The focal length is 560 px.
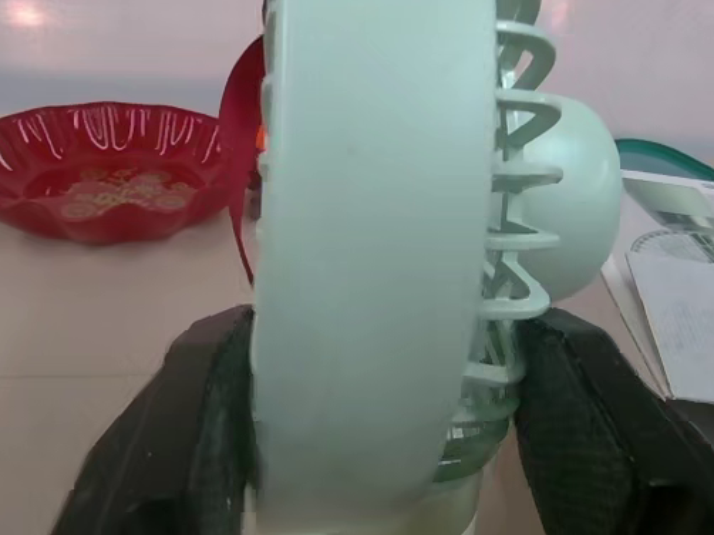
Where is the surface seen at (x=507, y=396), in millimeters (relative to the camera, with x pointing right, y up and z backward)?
(22, -19, -83)

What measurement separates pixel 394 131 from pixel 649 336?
21.5 cm

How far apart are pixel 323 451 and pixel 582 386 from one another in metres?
0.03

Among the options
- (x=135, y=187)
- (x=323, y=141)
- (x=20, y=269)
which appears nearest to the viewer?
(x=323, y=141)

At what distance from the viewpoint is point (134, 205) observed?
365mm

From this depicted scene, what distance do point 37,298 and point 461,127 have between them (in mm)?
339

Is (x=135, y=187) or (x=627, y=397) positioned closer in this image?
(x=627, y=397)

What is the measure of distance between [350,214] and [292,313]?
13 mm

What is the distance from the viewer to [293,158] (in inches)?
2.47

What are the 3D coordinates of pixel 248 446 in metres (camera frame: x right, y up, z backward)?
(-0.015, -0.024, -0.075)

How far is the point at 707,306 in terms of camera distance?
240mm

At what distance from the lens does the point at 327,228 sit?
63 millimetres

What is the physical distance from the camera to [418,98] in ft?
0.21

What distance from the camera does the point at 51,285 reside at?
13.52 inches

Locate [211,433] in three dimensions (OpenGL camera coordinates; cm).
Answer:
(-1.6, -1.8, -6.1)

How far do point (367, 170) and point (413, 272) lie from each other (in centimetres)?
1.3

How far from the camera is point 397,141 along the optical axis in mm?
64

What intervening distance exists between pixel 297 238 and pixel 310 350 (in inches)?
0.52

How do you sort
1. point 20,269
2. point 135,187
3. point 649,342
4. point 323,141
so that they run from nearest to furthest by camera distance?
point 323,141, point 649,342, point 20,269, point 135,187

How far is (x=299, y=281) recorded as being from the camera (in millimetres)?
64

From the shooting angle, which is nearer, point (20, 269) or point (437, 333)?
point (437, 333)

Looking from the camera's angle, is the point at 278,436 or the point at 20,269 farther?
the point at 20,269

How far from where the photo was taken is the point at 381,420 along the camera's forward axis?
6.8cm
